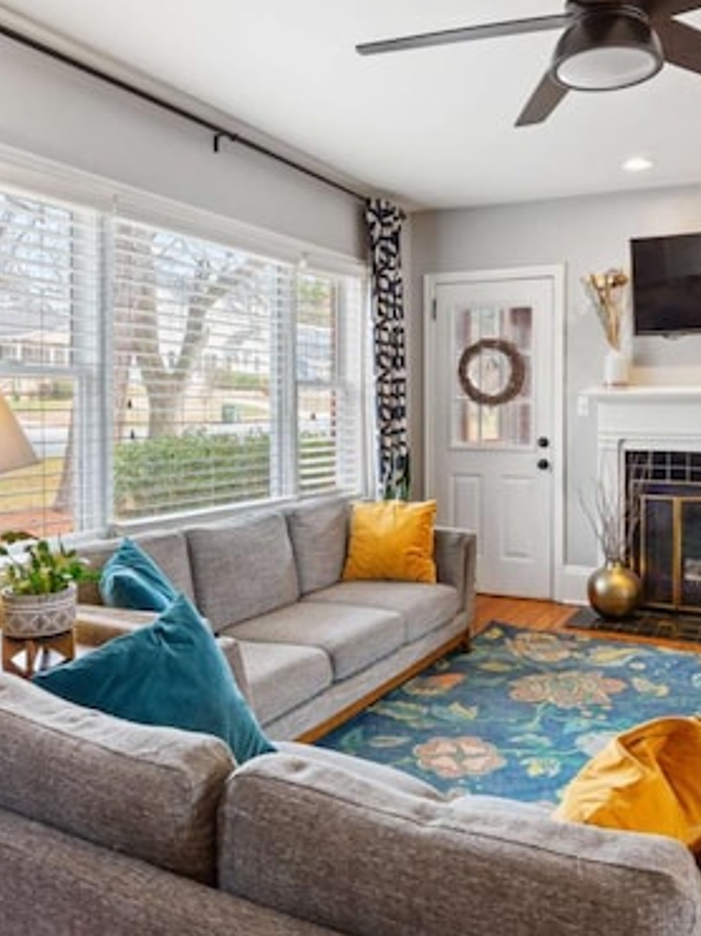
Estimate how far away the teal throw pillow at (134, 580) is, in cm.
238.5
